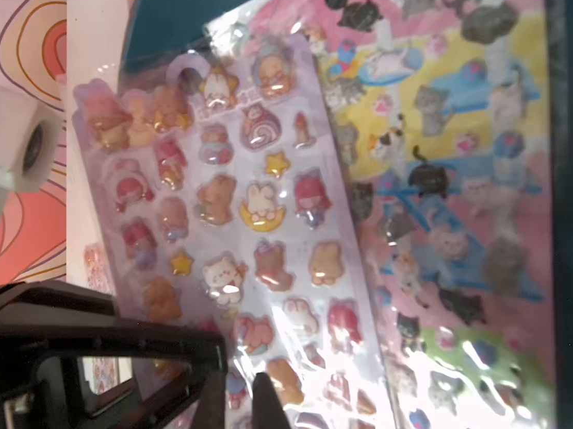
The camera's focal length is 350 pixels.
### If the end effector travels 2.3 inches straight along where it's pointed, does it stop short of the pink cat sheet at [455, 152]?
Nope.

### Let me know the depth of the lavender sheet at [239, 217]. Give it in inches. Tell me briefly.
The depth is 5.1 inches.

### As seen by the hand camera, should the hand move up or down to line up on the lavender sheet at [239, 217]? Tell me briefly.
Nudge it up.

### How much should the hand move up or down, in its own frame, to line up with the pink cat sheet at [455, 152], in inches? Tell me briefly.
Offset is 2.2 inches up.

### Which way is the pink cat sheet at [455, 152] from the fingertips, left or right, and how far, in inches? Tell me briefly.
I'd say 2.3 inches right.

